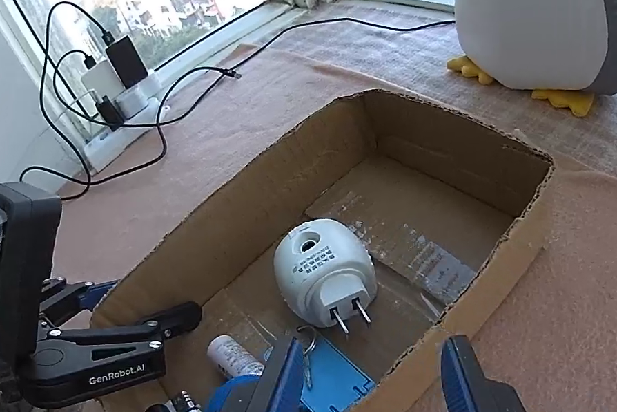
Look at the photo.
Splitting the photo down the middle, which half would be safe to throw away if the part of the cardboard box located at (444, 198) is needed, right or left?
Left.

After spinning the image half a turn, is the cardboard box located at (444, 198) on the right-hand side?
No.

